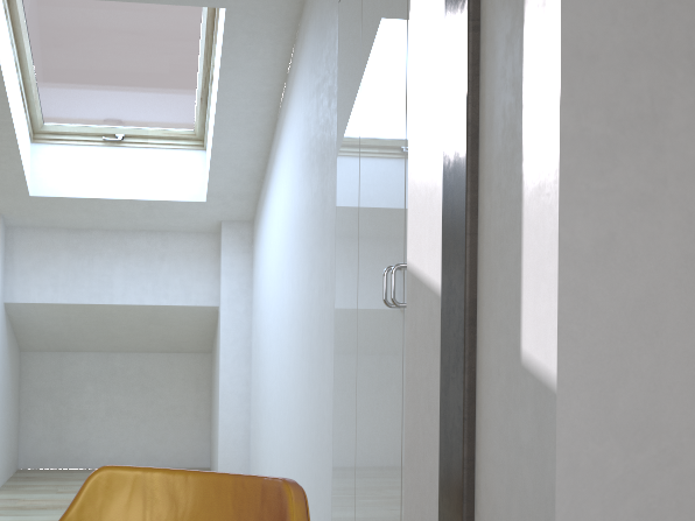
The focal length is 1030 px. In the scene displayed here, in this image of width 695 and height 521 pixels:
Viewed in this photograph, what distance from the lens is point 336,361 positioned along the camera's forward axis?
3753 mm

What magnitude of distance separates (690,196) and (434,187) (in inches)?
24.8

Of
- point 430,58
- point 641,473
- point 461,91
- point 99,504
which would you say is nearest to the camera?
point 641,473

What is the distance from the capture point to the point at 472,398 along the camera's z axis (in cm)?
162

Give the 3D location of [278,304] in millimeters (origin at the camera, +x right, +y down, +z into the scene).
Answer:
(-363, 233, 5401)

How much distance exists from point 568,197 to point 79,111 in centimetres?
521

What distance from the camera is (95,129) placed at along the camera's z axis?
628 centimetres

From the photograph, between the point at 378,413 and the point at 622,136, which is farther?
the point at 378,413

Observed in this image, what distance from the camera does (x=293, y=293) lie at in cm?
488

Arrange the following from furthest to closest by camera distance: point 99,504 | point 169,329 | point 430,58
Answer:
point 169,329 > point 99,504 > point 430,58

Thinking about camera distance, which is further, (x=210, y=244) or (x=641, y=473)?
(x=210, y=244)

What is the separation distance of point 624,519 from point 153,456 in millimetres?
6489

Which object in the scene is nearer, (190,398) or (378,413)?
(378,413)

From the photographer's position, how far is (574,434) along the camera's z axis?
4.25 ft

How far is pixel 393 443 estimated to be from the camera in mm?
2822

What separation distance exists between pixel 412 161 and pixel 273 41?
3.08 m

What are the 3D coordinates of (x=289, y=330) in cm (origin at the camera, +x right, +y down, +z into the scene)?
(-28, 34, 496)

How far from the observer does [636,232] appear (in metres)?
1.33

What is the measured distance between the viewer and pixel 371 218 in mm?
3200

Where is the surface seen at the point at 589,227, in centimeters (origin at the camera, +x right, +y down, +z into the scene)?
(31, -4, 132)

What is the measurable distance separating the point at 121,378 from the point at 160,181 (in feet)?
5.88

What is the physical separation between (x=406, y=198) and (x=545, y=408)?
1472 millimetres

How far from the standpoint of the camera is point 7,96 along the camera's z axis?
17.3 feet
